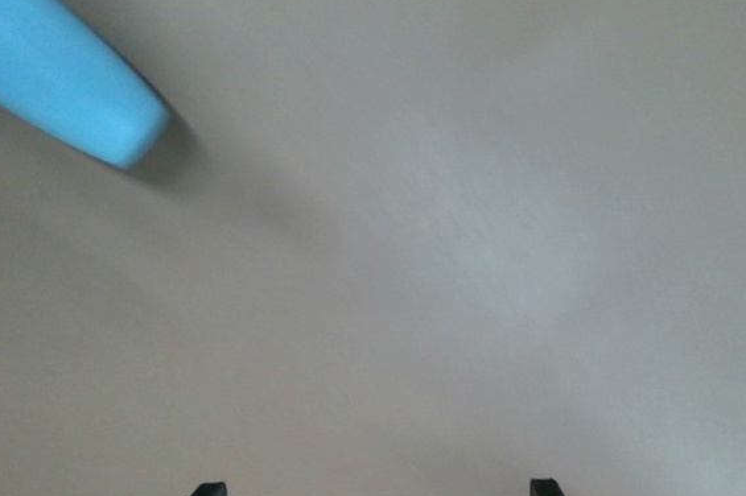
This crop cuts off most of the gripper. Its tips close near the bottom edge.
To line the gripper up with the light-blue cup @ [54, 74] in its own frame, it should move 19.8 centimeters to the left and 17.6 centimeters up.
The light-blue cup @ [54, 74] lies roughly 30.8 centimeters from the fingertips.
